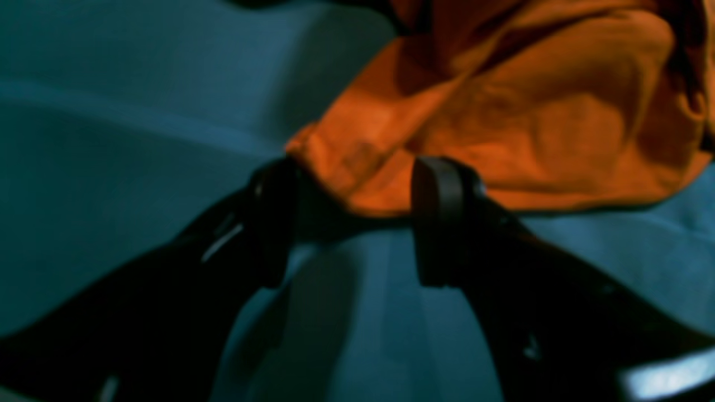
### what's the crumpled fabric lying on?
The crumpled fabric is lying on a dark teal surface.

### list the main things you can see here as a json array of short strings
["orange cloth", "black gripper fingers", "dark teal surface"]

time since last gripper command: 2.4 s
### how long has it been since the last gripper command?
It has been 2.4 s since the last gripper command.

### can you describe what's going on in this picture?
A rumpled orange cloth lies on a dark teal surface, mostly toward the upper right. Two black gripper fingers reach in from the bottom, with their tips close to the cloth's lower edge. The view is a bit blurry and fairly dim.

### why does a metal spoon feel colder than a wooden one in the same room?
Metal conducts heat away from your hand faster than wood does, so it feels colder.

### depth from camera for the point seen at 531,111
In camera coordinates, the point seen at 531,111 has a depth of 144 mm.

